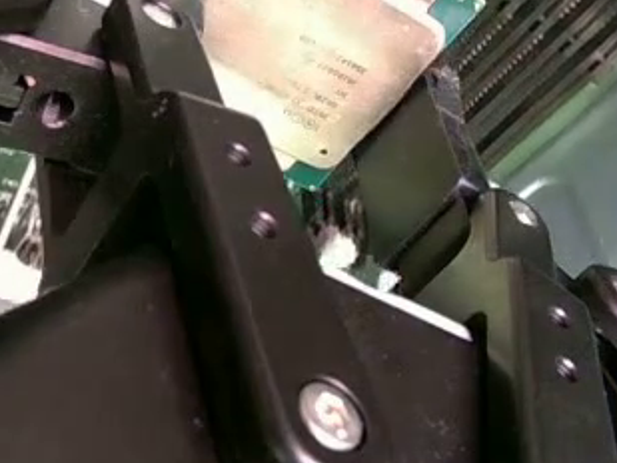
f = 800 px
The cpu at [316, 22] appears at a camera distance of 142 mm.
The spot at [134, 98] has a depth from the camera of 101 mm.
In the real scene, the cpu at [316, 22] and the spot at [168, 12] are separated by 34 mm, point to point.
